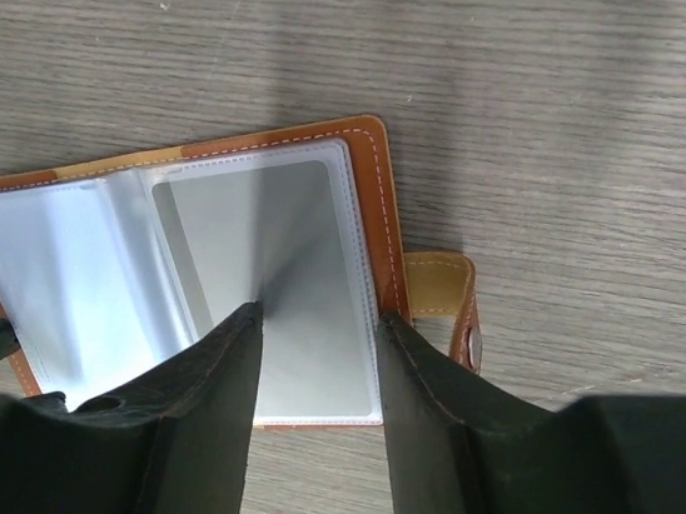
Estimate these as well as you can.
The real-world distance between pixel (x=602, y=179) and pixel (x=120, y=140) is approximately 14 cm.
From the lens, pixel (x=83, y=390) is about 18 cm away.
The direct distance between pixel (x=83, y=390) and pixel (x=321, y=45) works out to 15 cm.
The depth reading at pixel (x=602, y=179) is 13 cm.
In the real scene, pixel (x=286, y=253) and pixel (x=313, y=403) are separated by 5 cm, point to point.
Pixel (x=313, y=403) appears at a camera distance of 16 cm.
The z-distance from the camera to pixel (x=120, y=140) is 15 cm.
